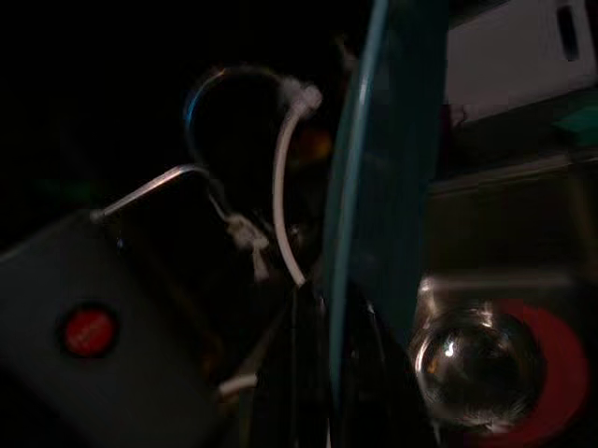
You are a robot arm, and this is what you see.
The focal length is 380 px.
### If you measured straight from the spot at 35,369 to the spot at 29,251 with a ruler, what would you get (centimetres)?
9.5 centimetres

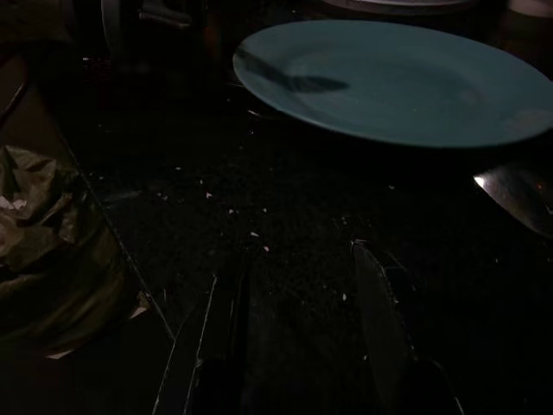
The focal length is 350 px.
### If you measured straight from the spot at 257,156 to the spot at 429,60 with a ruler, what would you get (centimetres)?
17.1 centimetres

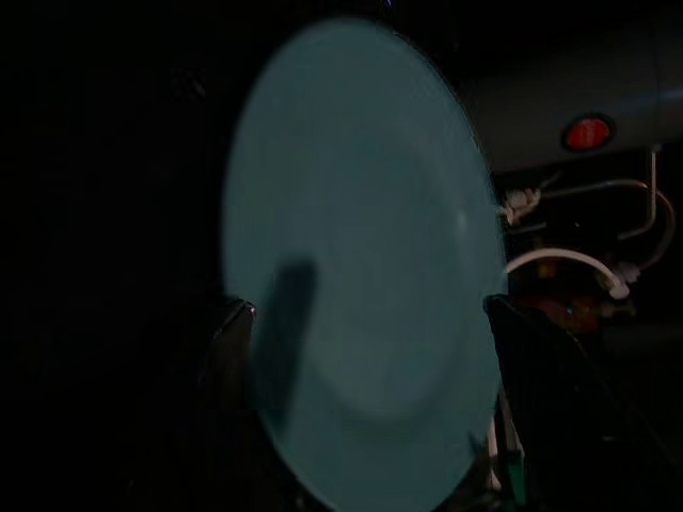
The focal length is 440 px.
### If you measured straight from the spot at 434,240 to the spot at 315,189 with a ruler, what would you get (centimetres)?
9.6 centimetres

